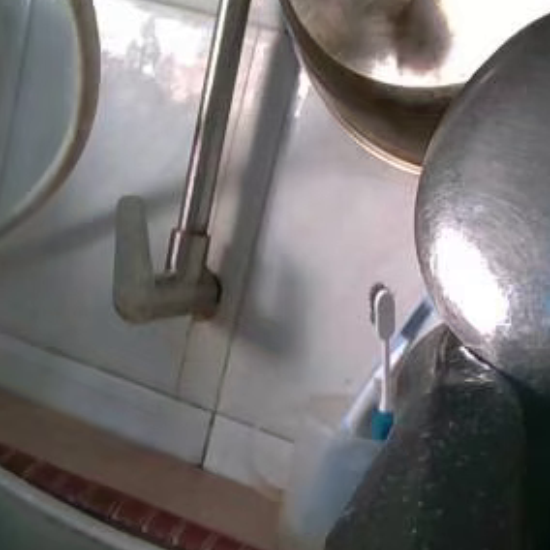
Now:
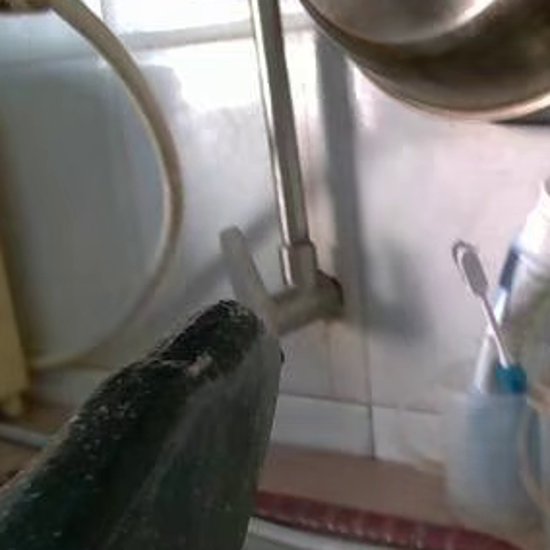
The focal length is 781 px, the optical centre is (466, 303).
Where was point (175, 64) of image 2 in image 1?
[108, 10]
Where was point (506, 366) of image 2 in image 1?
[382, 412]
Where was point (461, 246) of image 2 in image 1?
[382, 289]
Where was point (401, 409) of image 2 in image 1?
[255, 427]
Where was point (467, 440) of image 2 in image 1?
[319, 473]
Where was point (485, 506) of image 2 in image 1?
[317, 542]
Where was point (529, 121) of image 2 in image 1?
hidden
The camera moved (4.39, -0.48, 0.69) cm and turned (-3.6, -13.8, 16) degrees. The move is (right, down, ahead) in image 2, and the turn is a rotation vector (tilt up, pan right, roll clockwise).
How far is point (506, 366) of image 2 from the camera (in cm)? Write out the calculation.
In image 1: (382, 412)
Lens distortion: small
Corrected for the turn = (382, 412) rotated by (3.6, 13.8, -16) degrees = (595, 356)
Disparity in x = 595 - 506 = 89 px
Pixels from centre = 595 - 466 = 129 px
Depth = (focal length * move right - pixels from centre * move ahead) / disparity = (781 * 4.39 - 129 * 0.69) / 89 = (3428.59 - 89.01) / 89 = 3339.58 / 89 = 37.5 cm
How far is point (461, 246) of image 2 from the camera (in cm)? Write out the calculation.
In image 1: (382, 289)
Lens distortion: small
Corrected for the turn = (382, 289) rotated by (3.6, 13.8, -16) degrees = (561, 238)
Disparity in x = 561 - 461 = 100 px
Pixels from centre = 561 - 466 = 95 px
Depth = (focal length * move right - pixels from centre * move ahead) / disparity = (781 * 4.39 - 95 * 0.69) / 100 = (3428.59 - 65.55) / 100 = 3363.04 / 100 = 33.6 cm
